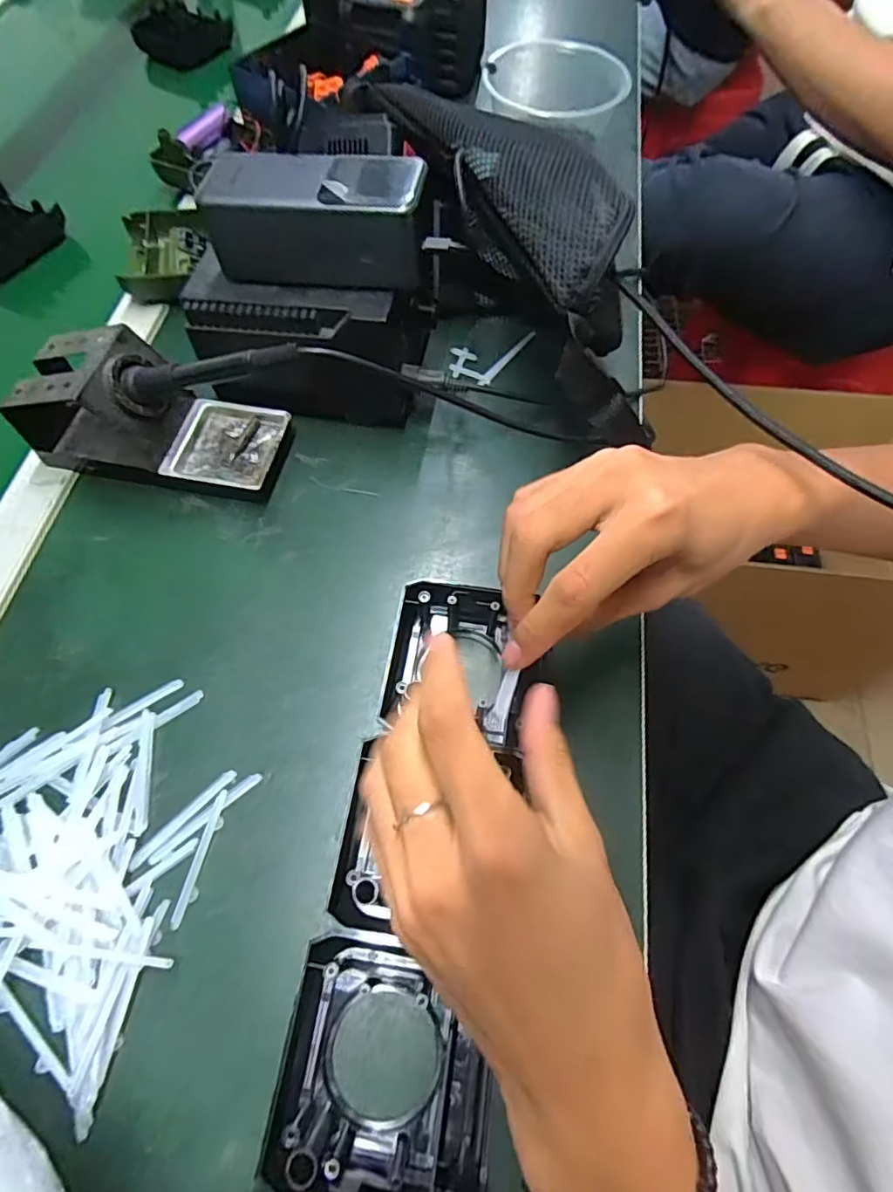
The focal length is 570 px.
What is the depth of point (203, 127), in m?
0.526
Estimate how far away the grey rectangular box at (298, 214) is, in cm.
34.3
